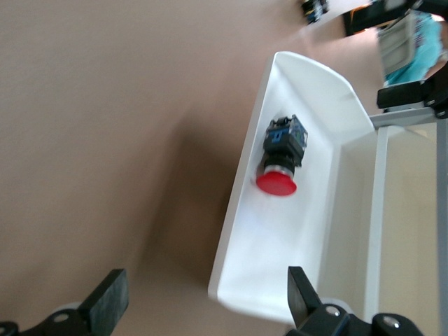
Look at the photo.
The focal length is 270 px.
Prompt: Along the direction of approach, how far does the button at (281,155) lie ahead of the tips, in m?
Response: 0.125 metres along the approach axis.

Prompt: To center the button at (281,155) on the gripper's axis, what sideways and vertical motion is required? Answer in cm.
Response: You'd move 6.8 centimetres right and 6.8 centimetres up.

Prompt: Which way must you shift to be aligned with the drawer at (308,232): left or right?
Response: Hmm, right.

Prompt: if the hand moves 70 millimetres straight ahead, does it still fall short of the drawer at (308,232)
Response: Yes.

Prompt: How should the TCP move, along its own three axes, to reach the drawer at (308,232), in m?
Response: It's 0.116 metres right, 0.032 metres down and 0.183 metres forward.

